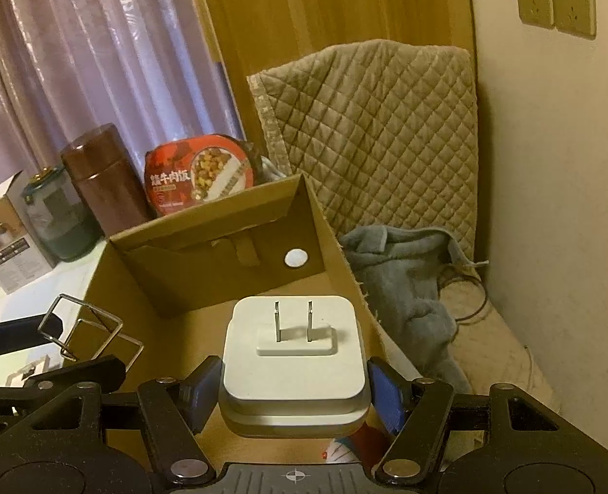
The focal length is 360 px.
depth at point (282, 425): 11 cm
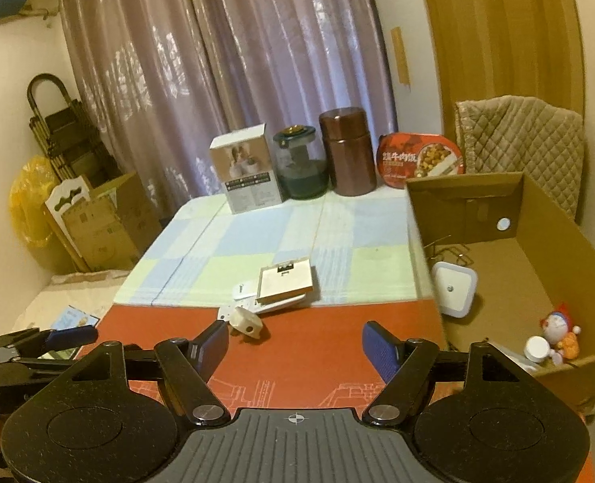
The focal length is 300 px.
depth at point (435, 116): 69 cm
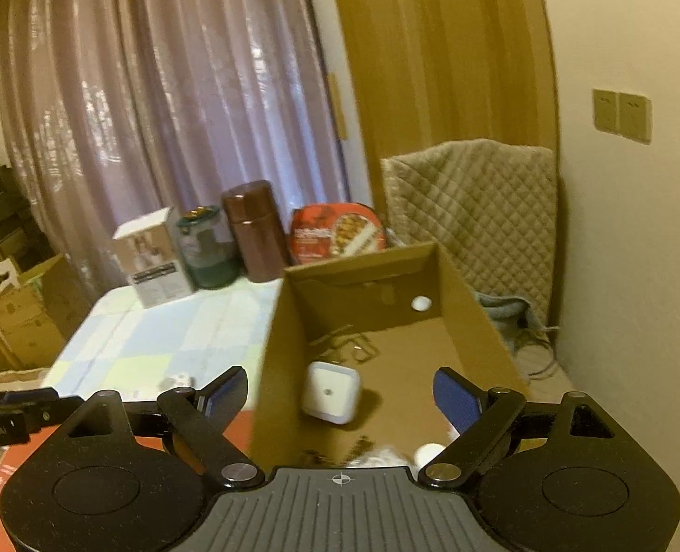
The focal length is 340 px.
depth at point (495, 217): 72 cm
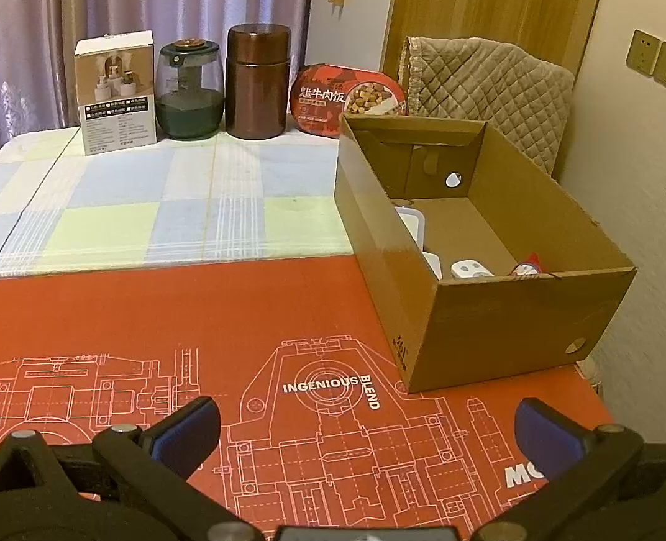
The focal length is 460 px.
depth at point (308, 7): 143 cm
